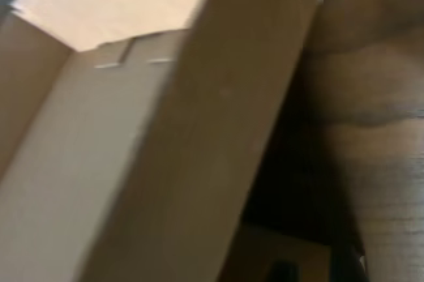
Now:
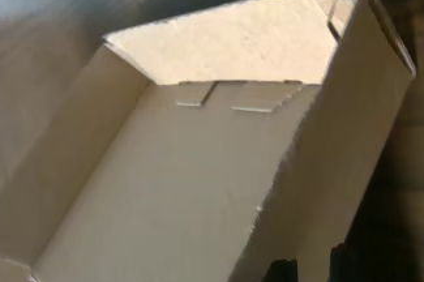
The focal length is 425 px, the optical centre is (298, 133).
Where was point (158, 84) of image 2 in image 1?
[79, 51]
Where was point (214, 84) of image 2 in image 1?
[132, 41]
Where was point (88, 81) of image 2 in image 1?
out of view
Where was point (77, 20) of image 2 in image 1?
out of view
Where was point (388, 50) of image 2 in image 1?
out of view
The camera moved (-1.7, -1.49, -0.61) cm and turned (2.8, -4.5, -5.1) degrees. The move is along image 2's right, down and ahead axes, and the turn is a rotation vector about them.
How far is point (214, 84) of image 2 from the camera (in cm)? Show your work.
Match in image 1: (132, 41)
Lens distortion: small
With the camera's turn undone = (132, 41) rotated by (-2.8, 4.5, 5.1) degrees = (178, 52)
Shift in x = 178 - 214 = -36 px
Pixels from centre = 178 - 298 = -120 px
Depth = (focal length * move right - pixels from centre * move ahead) / shift = (425 * (-1.7) - (-120) * (-0.61)) / (-36) = (-722.5 - 73.2) / (-36) = -795.7 / (-36) = 22.1 cm
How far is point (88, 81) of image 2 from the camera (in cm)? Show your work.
Match in image 1: out of view, so can't triangulate
Depth: about 24.9 cm
